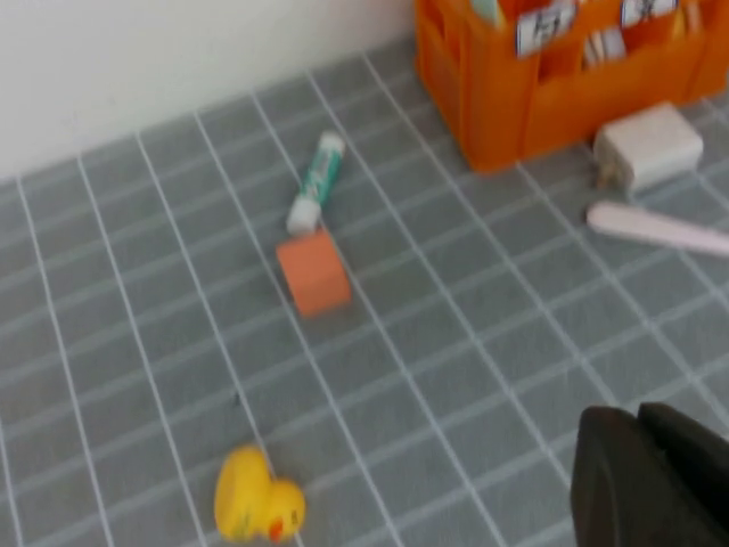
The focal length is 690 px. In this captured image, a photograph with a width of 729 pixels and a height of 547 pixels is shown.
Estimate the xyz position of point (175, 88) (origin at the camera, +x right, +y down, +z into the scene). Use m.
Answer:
(-0.150, -0.159, 0.563)

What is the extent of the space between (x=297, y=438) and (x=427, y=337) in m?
0.104

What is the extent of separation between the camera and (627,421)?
0.341 feet

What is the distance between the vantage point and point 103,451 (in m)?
0.427

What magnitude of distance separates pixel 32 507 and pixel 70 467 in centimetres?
3.0

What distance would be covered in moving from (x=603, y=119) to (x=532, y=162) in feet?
0.186

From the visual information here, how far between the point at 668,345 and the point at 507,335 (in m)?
0.095

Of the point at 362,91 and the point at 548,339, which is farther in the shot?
the point at 362,91

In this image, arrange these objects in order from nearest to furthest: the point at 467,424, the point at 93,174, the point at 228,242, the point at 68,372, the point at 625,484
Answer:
the point at 625,484
the point at 467,424
the point at 68,372
the point at 228,242
the point at 93,174

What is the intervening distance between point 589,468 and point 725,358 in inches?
14.09

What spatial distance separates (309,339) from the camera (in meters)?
0.453

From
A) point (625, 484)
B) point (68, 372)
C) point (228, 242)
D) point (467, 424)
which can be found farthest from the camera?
point (228, 242)

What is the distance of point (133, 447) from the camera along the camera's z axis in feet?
1.398

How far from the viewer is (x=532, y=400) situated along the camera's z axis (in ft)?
1.354

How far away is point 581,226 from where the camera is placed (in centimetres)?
47.5

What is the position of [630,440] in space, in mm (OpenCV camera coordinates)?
(38, 22, 97)

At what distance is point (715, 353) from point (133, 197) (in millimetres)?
421

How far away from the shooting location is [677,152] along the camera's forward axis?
1.527ft

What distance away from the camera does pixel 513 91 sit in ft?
1.457

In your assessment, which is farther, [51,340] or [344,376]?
[51,340]

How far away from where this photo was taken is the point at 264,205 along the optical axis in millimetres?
518

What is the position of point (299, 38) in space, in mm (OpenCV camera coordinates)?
(-51, -202, 569)
